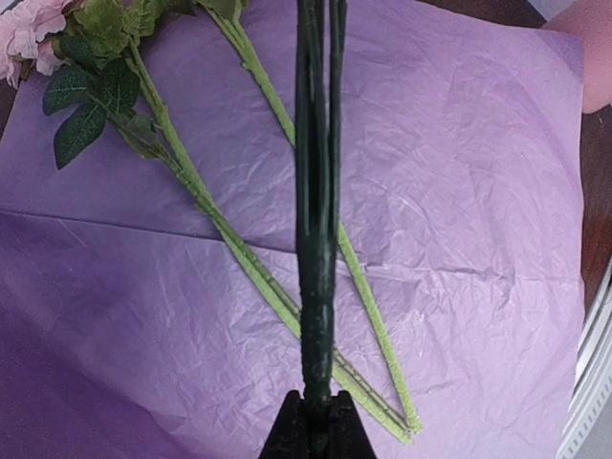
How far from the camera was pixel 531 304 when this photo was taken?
225 millimetres

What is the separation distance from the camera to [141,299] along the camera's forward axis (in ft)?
0.599

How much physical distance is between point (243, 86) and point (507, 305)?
0.265 meters

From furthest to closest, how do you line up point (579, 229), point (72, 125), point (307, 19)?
point (579, 229) → point (72, 125) → point (307, 19)

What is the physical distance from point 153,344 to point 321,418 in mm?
149

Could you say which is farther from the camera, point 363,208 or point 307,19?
point 363,208

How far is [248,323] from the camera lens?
0.624ft

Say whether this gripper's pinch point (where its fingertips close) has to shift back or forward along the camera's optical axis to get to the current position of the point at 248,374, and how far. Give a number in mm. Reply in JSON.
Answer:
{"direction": "forward", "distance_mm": 93}

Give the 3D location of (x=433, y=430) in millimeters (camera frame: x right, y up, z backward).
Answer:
(93, -149, -209)

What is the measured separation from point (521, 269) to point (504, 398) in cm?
11.3

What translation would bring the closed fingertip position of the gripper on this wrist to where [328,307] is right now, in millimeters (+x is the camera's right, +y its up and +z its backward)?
(2, 36, 16)

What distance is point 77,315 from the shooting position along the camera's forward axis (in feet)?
0.570

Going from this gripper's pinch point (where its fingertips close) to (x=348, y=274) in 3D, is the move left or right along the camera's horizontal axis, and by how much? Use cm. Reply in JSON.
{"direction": "right", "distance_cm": 2.1}

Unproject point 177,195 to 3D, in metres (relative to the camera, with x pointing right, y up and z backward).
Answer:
(-0.089, 0.028, -0.196)

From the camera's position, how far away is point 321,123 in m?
0.071

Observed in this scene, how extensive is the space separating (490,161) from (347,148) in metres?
0.123

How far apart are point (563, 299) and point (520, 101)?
0.623 ft

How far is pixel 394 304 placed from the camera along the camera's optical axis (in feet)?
0.690

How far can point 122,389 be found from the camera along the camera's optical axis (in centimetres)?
17.0

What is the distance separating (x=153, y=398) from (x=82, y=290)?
8.6 cm

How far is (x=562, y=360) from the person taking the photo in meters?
0.226

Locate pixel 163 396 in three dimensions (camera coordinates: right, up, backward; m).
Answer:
(-0.098, -0.102, -0.177)

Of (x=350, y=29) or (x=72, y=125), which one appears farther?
(x=350, y=29)

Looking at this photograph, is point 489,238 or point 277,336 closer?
point 277,336

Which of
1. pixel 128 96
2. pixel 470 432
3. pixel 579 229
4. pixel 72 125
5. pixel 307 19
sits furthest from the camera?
pixel 579 229

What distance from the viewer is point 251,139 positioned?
0.688 feet

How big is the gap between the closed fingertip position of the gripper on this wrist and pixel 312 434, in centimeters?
1.6
